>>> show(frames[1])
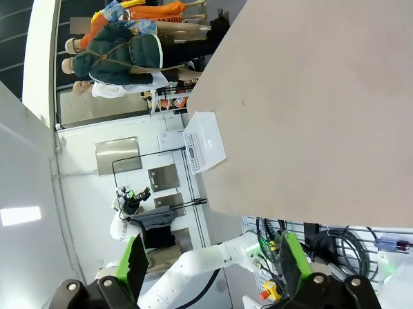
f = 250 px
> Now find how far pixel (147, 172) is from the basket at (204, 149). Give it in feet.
10.7ft
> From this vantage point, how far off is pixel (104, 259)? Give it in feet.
12.3ft
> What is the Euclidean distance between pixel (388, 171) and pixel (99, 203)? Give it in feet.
13.8ft
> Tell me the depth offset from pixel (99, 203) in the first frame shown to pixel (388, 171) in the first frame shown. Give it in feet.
-11.7ft
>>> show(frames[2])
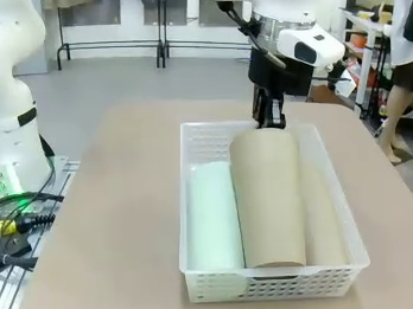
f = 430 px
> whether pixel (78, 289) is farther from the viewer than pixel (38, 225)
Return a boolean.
false
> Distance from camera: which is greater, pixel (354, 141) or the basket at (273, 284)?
pixel (354, 141)
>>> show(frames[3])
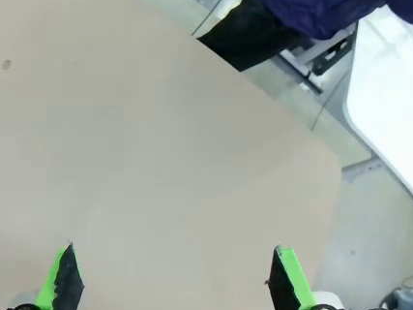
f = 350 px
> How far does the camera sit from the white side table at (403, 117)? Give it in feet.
3.0ft
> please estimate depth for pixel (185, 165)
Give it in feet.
1.7ft
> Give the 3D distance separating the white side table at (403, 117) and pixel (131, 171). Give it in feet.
2.7ft
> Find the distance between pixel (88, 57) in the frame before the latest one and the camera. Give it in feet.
13.3ft
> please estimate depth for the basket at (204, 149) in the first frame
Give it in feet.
3.7ft
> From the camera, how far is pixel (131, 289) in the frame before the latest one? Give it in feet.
1.7ft
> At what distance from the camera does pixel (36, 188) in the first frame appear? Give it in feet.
9.0ft
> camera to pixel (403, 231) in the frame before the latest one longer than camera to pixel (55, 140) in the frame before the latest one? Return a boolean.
false
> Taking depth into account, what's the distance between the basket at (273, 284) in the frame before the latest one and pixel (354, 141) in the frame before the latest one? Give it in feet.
1.6ft
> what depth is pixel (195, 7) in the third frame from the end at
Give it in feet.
9.7ft
